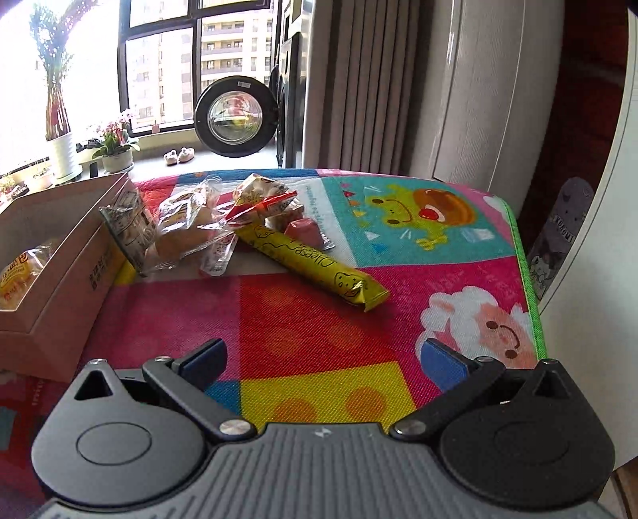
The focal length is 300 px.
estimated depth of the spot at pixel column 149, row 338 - 7.1 inches
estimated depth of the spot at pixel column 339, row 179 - 15.4 inches
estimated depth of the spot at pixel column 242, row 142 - 61.9 inches
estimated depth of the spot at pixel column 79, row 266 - 6.4 inches
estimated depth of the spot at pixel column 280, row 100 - 55.2 inches
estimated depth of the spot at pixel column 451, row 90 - 20.5 inches
